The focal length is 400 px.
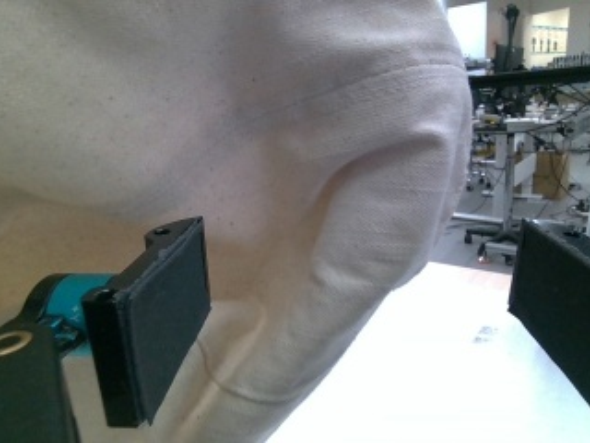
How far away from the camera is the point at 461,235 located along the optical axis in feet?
9.345

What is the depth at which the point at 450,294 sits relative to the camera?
0.683m

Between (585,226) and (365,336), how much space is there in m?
2.559

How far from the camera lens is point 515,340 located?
540 mm

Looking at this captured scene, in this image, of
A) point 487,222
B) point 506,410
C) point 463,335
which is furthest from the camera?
point 487,222

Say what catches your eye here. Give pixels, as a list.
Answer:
- hat [207, 139]

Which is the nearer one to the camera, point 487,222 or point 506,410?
point 506,410

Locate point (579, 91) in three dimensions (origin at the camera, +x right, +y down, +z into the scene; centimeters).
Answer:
(163.3, -74.7, 217.3)

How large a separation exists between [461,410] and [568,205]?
3.344m

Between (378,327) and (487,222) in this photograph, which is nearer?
(378,327)

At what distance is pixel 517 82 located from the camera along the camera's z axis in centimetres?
114.0

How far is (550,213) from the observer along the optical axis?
2.928 meters

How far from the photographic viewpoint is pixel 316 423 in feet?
1.470

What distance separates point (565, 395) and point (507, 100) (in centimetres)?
222.3

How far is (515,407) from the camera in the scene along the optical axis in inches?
16.92

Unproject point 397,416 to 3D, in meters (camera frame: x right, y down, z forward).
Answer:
(0.115, 0.219, 0.442)

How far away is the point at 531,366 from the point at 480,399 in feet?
0.324

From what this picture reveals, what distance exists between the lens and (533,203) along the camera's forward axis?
3.210m
